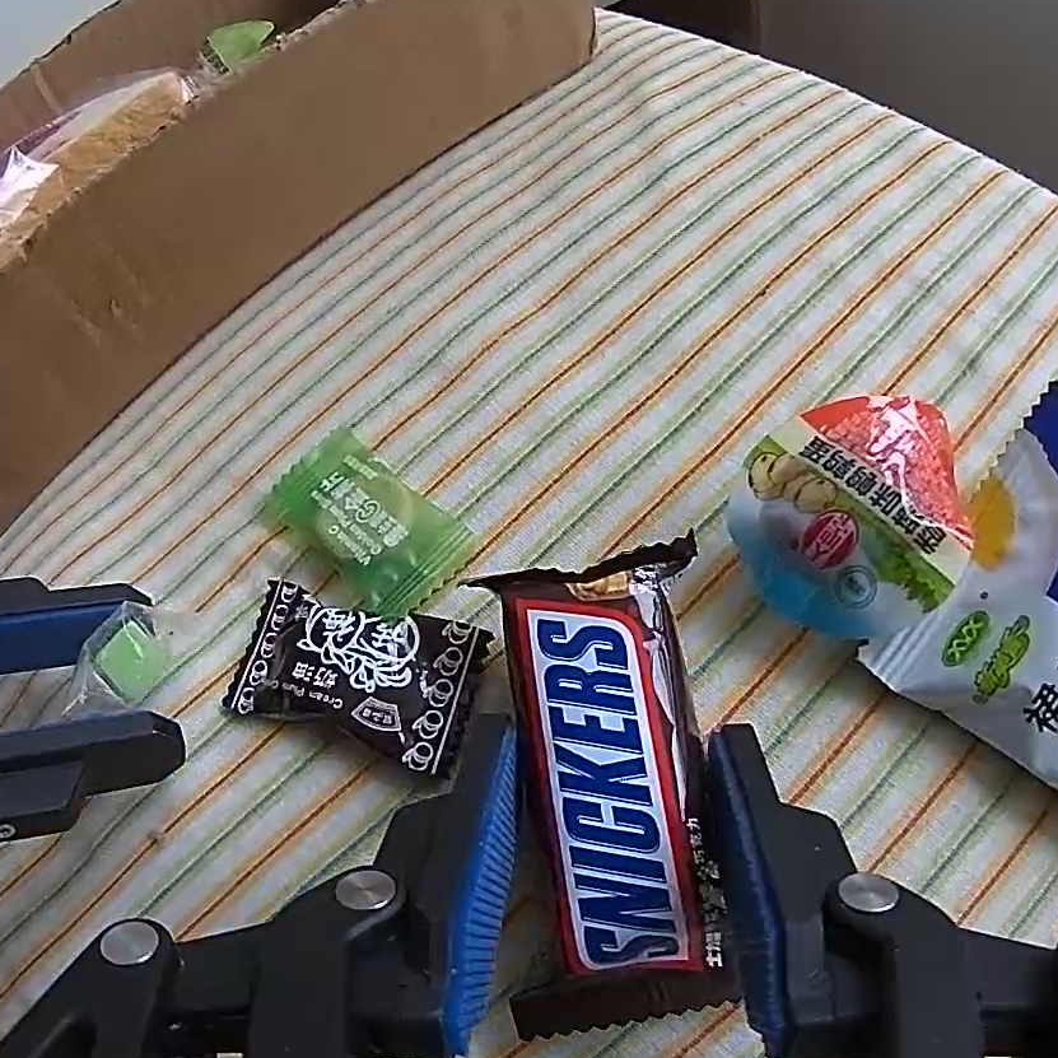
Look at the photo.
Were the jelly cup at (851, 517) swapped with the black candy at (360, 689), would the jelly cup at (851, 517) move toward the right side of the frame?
No.
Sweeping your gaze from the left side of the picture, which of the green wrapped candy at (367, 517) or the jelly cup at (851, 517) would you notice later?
The jelly cup.
